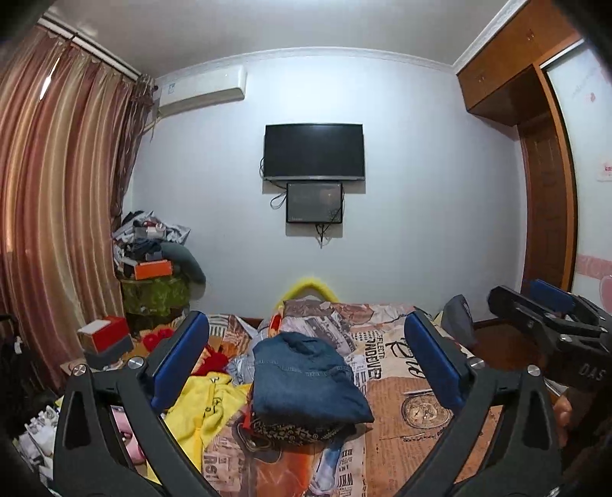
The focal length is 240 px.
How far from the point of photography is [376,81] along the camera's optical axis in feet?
5.10

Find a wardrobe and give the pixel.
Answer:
(543, 153)

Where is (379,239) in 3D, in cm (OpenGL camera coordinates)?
(53.8, 5.0, -168.8)

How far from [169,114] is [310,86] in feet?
4.32

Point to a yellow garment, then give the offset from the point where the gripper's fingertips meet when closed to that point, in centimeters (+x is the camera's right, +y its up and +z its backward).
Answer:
(207, 405), offset (-22.6, -32.7, -27.8)

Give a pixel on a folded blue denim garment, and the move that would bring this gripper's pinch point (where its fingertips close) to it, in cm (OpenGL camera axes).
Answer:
(306,379), offset (0.0, -24.8, -31.5)

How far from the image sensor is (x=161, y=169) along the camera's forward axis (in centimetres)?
171.1

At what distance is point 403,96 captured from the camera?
156.0cm

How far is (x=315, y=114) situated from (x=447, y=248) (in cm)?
149.8

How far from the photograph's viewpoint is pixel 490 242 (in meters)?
1.64

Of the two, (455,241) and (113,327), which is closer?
(113,327)

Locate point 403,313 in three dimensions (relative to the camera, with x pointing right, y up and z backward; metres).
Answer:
(0.435, -0.302, -0.967)

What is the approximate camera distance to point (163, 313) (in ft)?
4.39

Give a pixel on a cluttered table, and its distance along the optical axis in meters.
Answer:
[153,268], 1.302 meters

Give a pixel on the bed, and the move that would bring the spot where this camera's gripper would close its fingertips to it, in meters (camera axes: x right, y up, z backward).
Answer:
(413, 413), offset (0.246, -0.349, -0.267)

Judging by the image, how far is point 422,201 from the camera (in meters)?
1.64

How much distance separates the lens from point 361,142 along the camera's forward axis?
5.121 ft

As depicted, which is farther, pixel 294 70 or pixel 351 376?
pixel 294 70

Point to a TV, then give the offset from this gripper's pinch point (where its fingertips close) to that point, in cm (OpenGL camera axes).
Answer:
(314, 151), offset (5.4, 71.1, -145.0)

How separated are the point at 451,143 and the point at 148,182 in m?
2.68

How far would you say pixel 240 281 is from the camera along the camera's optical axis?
1.76m

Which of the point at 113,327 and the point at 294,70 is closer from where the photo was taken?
the point at 113,327

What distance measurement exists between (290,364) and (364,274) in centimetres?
132.6
